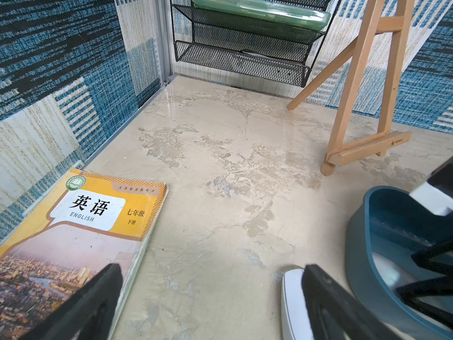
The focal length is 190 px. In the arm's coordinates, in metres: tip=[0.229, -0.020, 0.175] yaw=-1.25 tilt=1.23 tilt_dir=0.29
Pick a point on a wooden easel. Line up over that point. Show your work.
Wooden easel: pixel (341, 155)
Where the gripper would land: (202, 319)
Error right in the image ≈ 0.221 m
Error up in the image ≈ 0.198 m
Image right, in the arm's axes = (cos(yaw), sin(yaw)) = (cos(-1.25), sin(-1.25)) = (0.315, -0.949)
Image up, in the arm's axes = (-sin(yaw), cos(yaw)) = (0.949, 0.315)
Move = error right × image right + error up × image up = 0.221 × (0.315, -0.949) + 0.198 × (0.949, 0.315) = (0.258, -0.147) m
Target = tip + move = (0.229, -0.020) + (0.258, -0.147) = (0.487, -0.167) m
Distance to move = √(0.258² + (-0.147)²) = 0.297 m
Lined up already (within 0.02 m)? 0.297 ≥ 0.02, so no
